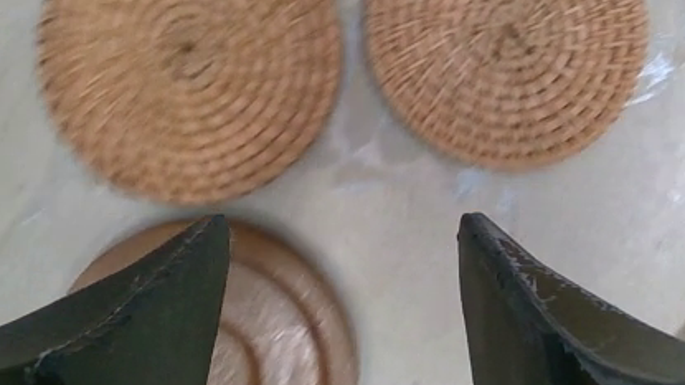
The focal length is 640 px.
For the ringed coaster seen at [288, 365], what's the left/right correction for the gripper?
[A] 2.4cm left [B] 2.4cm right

A

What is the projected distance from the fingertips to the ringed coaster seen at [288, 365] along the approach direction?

0.9cm

